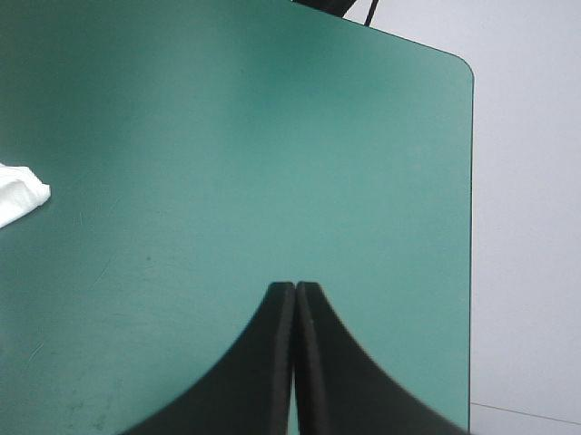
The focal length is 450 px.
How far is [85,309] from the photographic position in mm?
391

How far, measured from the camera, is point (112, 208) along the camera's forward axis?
1.413 ft

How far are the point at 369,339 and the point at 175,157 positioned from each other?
10.54 inches

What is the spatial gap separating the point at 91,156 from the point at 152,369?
0.21 metres

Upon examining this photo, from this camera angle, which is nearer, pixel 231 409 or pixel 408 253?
pixel 231 409

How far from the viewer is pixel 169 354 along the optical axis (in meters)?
0.39

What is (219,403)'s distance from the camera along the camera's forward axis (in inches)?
2.62

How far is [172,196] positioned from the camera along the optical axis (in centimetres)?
45.0

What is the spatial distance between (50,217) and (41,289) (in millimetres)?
67

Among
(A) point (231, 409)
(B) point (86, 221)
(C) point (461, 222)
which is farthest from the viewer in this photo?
(C) point (461, 222)

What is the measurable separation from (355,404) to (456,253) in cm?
46.7

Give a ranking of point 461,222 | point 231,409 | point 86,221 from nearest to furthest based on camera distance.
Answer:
point 231,409
point 86,221
point 461,222

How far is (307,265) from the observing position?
0.45 m

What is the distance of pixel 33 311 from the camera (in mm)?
381

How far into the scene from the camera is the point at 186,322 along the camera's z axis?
1.331 feet

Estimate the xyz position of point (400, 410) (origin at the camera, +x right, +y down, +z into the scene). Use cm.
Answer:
(1.6, 3.1, 6.6)

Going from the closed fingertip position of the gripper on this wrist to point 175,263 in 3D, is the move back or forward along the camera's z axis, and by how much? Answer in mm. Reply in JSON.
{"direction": "forward", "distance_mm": 302}

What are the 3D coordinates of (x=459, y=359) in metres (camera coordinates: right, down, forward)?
(0.169, 0.163, 0.450)

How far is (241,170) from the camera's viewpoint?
47.9cm

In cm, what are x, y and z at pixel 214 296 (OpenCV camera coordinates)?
(-7.0, 9.4, 42.0)

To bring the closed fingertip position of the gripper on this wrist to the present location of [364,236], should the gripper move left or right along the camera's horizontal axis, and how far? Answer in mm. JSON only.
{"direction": "right", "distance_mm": 79}

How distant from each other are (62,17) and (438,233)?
0.48 m

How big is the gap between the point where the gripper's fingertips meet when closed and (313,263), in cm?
33.6

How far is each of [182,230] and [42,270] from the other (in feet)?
0.41

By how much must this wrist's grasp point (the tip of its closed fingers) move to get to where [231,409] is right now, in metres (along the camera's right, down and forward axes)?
(-0.010, -0.002, -0.057)

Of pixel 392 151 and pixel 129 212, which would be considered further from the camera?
pixel 392 151

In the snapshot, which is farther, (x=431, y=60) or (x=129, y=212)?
(x=431, y=60)
